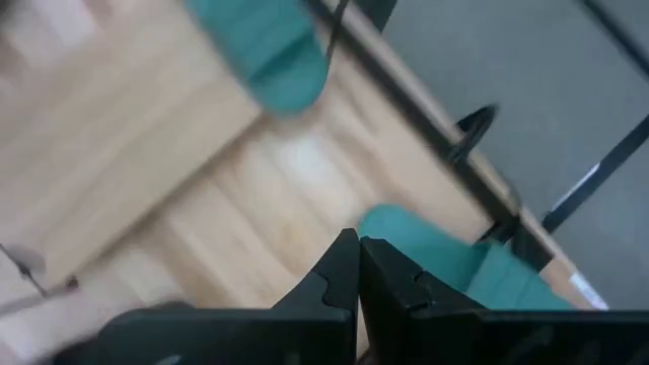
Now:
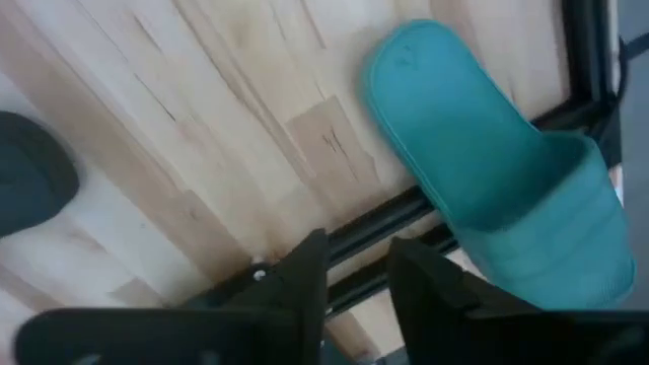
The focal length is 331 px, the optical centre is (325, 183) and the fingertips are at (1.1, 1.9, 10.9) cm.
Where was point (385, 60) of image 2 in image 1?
[367, 221]
